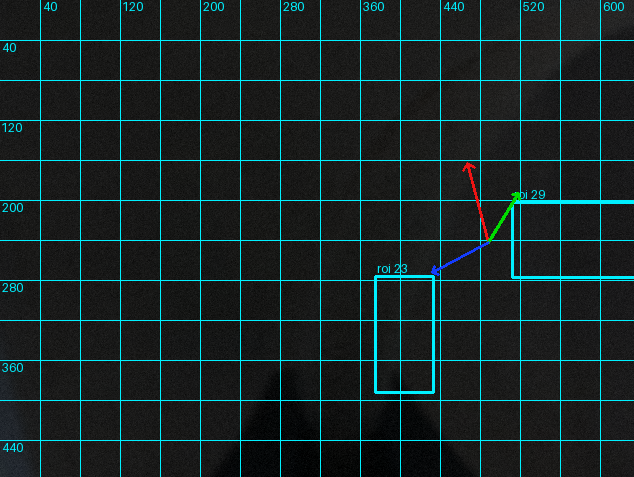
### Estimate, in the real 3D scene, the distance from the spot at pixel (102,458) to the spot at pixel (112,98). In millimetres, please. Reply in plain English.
Straight line: 93 millimetres.

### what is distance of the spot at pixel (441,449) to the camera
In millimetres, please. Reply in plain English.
Somewhere near 94 millimetres.

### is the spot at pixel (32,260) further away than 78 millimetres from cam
Yes.

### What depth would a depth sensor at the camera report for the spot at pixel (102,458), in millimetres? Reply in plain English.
I'd estimate 188 millimetres.

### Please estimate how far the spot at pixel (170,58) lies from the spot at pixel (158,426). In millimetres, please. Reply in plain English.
Approximately 95 millimetres.

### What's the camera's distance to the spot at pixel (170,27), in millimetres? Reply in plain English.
About 177 millimetres from the camera.

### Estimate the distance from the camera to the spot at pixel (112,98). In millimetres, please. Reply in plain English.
Roughly 177 millimetres from the viewpoint.

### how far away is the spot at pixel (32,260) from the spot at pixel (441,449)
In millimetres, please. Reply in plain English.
124 millimetres or so.

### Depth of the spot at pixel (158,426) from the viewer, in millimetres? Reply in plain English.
It's 188 millimetres away.

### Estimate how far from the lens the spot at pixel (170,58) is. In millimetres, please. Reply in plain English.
The depth is 178 millimetres.

